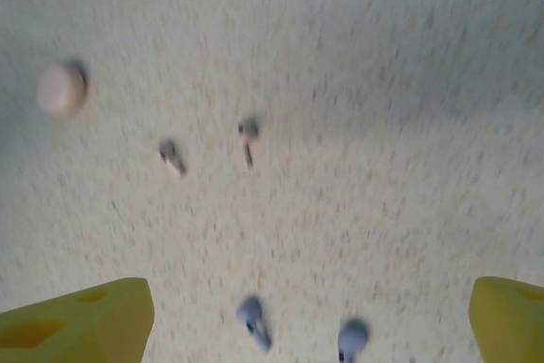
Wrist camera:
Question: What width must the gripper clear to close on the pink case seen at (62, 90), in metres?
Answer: Somewhere near 0.046 m.

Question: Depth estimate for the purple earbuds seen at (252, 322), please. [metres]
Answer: The camera is 0.240 m from the purple earbuds seen at (252, 322).

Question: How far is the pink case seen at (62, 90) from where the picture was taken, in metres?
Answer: Somewhere near 0.333 m.

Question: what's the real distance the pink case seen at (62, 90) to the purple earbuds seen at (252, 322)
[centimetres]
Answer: They're about 26.7 cm apart.

